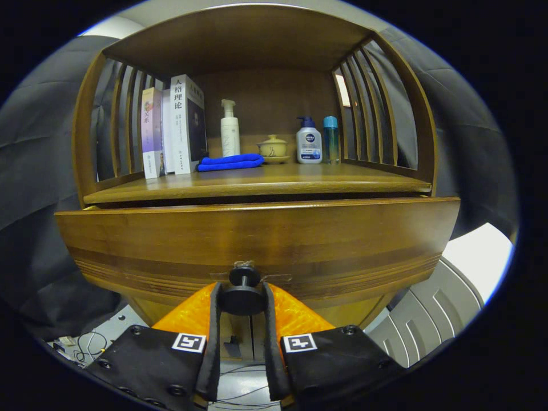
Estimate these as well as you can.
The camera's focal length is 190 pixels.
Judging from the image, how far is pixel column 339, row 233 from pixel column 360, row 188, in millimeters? 80 millimeters
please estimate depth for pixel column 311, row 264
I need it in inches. 5.8 inches
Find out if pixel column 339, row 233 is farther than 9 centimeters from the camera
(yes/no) Yes
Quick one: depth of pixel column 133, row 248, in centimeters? 13.4 centimeters
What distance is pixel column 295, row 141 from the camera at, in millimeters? 504 millimeters
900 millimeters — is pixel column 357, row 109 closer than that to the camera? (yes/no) Yes
